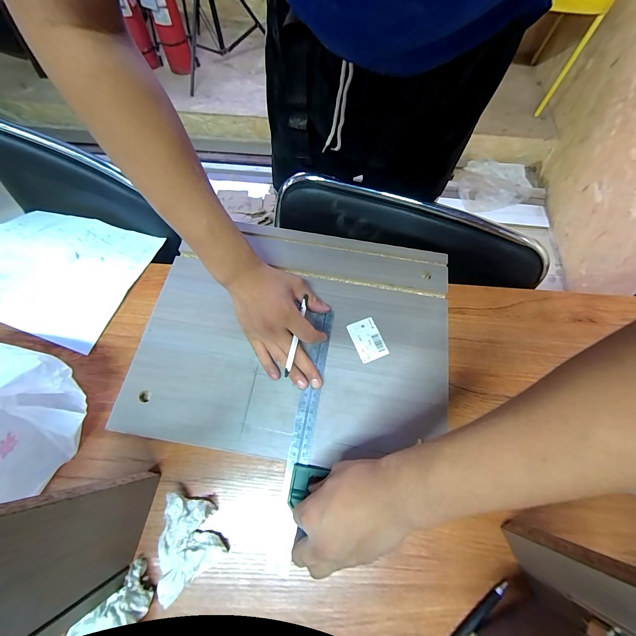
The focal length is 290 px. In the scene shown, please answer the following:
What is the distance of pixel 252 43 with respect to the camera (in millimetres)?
1465

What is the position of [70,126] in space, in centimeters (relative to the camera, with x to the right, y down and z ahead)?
(-125.0, -96.9, 145.5)

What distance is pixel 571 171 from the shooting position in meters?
1.24

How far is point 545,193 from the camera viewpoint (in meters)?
1.38

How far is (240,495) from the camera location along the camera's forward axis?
1.133ft

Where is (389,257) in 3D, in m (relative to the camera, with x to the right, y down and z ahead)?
(0.114, -0.097, 0.459)

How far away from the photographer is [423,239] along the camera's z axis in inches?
18.37

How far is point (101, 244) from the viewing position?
0.47 metres

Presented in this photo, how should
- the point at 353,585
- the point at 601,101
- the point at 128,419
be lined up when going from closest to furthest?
the point at 353,585 < the point at 128,419 < the point at 601,101

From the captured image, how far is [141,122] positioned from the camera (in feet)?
0.88

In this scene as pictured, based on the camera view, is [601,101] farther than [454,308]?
Yes

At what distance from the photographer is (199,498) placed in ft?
1.10

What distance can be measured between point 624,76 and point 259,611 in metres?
1.80

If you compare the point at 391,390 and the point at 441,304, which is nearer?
the point at 391,390

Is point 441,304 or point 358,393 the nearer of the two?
point 358,393

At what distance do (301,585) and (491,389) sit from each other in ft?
1.10

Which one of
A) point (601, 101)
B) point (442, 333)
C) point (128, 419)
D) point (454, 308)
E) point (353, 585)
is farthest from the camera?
point (601, 101)

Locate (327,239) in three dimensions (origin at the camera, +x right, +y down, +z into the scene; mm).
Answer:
(15, -125, 458)

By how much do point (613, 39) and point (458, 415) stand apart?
1644 mm

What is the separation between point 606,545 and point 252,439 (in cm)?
43.5

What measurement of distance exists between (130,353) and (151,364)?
0.169 ft

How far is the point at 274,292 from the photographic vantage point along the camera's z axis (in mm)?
354

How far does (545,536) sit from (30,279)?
28.42 inches
